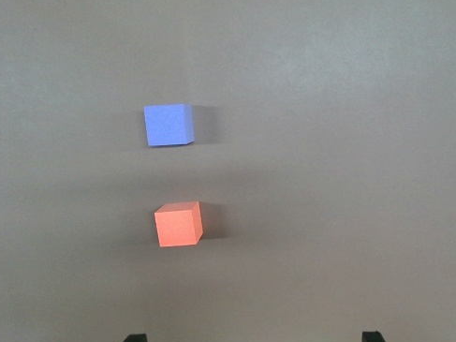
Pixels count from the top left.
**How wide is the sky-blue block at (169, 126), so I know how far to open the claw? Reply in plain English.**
Looks like 2.8 inches.

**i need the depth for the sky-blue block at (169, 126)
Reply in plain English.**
Maybe 21.6 inches.

